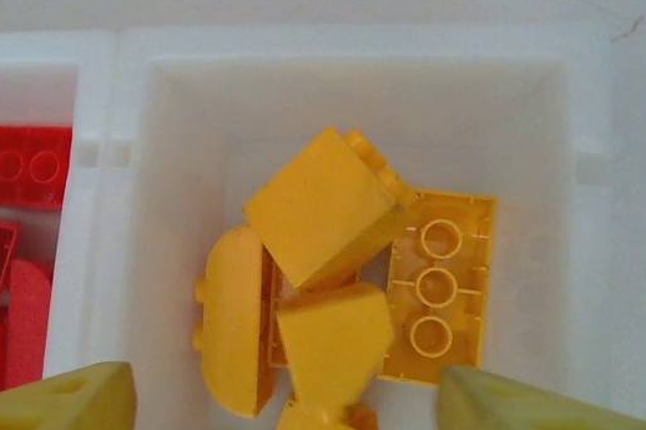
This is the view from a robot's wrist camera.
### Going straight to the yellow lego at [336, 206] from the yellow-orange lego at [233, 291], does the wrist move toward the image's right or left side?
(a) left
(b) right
b

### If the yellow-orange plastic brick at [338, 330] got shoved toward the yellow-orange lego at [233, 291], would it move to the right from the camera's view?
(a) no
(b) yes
a

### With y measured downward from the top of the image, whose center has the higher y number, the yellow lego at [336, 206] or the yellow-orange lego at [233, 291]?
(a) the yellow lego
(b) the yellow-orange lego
b

